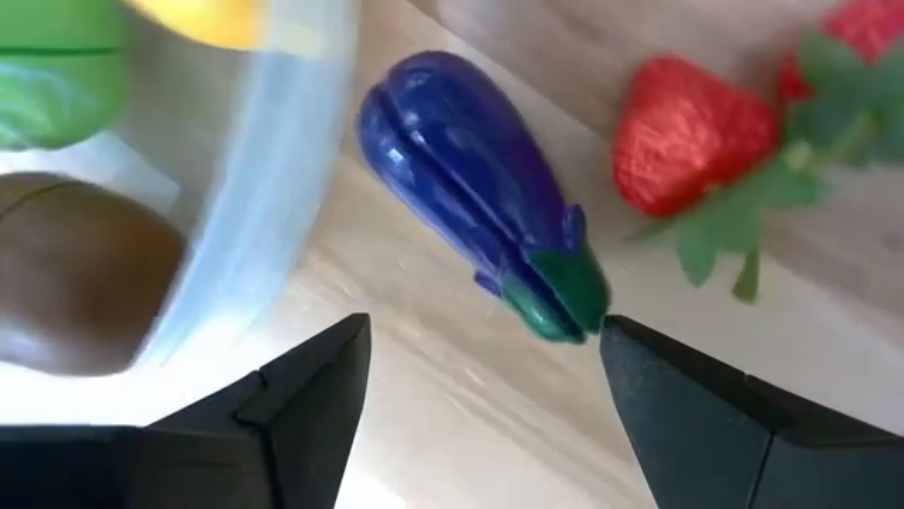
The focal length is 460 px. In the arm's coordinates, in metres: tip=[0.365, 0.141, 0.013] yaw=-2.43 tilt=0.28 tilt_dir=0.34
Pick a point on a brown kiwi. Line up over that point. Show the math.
Brown kiwi: pixel (92, 249)
Where the gripper would land: (512, 306)
Error right in the image ≈ -0.097 m
Error up in the image ≈ 0.020 m
Image right, in the arm's axes = (cos(yaw), sin(yaw)) = (cos(-2.43), sin(-2.43)) = (-0.757, -0.653)
Image up, in the arm's axes = (-sin(yaw), cos(yaw)) = (0.653, -0.757)
Move = error right × image right + error up × image up = -0.097 × (-0.757, -0.653) + 0.020 × (0.653, -0.757) = (0.086, 0.048) m
Goal = tip + move = (0.365, 0.141) + (0.086, 0.048) = (0.451, 0.189) m
Length of the move = √(0.086² + 0.048²) = 0.098 m
Lined up already (within 0.02 m)? 0.098 ≥ 0.02, so no
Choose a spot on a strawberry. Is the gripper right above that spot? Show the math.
Strawberry: pixel (698, 127)
Where the gripper would land: (512, 306)
Error right in the image ≈ 0.038 m
Error up in the image ≈ 0.048 m
Image right, in the arm's axes = (cos(yaw), sin(yaw)) = (cos(-2.43), sin(-2.43)) = (-0.757, -0.653)
Image up, in the arm's axes = (-sin(yaw), cos(yaw)) = (0.653, -0.757)
Move = error right × image right + error up × image up = 0.038 × (-0.757, -0.653) + 0.048 × (0.653, -0.757) = (0.003, -0.061) m
Goal = tip + move = (0.365, 0.141) + (0.003, -0.061) = (0.368, 0.080) m
Length of the move = √(0.003² + (-0.061)²) = 0.061 m
Lined up (within 0.02 m)? 0.061 ≥ 0.02, so no
